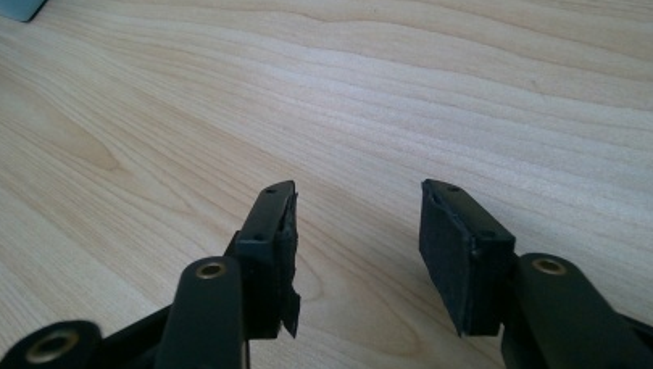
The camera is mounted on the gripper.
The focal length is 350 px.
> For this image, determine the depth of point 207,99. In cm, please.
About 17.0 cm from the camera.
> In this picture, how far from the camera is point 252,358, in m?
It's roughly 0.122 m from the lens.
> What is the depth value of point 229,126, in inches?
The depth is 6.3 in.
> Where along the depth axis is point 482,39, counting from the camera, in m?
Somewhere near 0.142 m.
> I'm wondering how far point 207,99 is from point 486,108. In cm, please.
The distance is about 12.5 cm.
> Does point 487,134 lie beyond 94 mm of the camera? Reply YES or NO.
YES.
